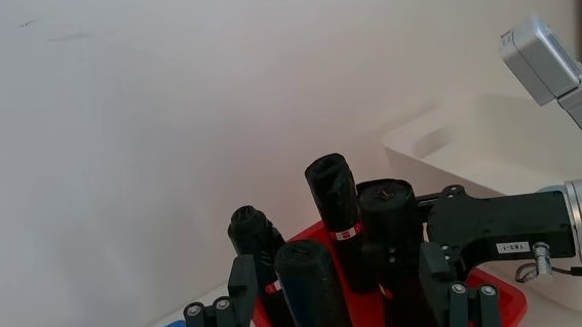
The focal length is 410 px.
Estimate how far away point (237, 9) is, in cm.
48.9
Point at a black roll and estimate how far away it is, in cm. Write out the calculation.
Position in the image: (306, 271)
Endpoints: (288, 304), (340, 287)
Apparent size = √((340 − 288)² + (304 − 287)²) = 55 px
Actual size ≈ 3.8 cm
Distance from the camera = focal length × actual size ÷ apparent size = 410 × 3.8 ÷ 55 = 28.3 cm
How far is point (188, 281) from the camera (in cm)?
51.3
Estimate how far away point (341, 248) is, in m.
0.42
